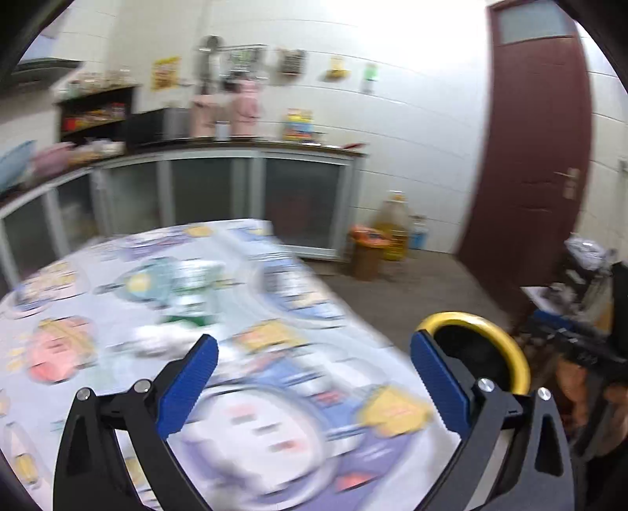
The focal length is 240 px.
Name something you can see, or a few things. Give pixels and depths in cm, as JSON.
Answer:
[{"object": "white wad", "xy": [164, 338], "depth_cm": 24.3}, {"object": "cartoon-print counter", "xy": [274, 432], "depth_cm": 20.3}, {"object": "green wrapper", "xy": [188, 310], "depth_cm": 30.5}]

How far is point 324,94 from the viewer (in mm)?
1390

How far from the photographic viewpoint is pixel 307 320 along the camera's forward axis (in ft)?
1.166

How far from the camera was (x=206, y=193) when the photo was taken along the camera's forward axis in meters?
1.208

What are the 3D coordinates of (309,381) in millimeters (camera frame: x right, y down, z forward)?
(-5, 136, 266)

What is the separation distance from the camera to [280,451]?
18.5cm

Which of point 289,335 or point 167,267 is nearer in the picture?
point 289,335

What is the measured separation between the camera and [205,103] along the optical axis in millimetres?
1205

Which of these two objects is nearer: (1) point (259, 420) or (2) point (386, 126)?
(1) point (259, 420)

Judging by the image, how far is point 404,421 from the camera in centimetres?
21.9

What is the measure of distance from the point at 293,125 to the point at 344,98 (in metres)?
0.428

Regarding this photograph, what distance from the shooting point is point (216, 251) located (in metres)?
0.494

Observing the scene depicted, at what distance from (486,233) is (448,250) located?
506mm

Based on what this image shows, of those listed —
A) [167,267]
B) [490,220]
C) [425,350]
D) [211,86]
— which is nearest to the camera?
[425,350]

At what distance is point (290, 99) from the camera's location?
4.610 feet

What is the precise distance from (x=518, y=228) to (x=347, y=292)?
4.191ft

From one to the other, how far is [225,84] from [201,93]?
0.213 m

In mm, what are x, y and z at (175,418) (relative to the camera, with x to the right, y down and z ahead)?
(-49, 53, 63)
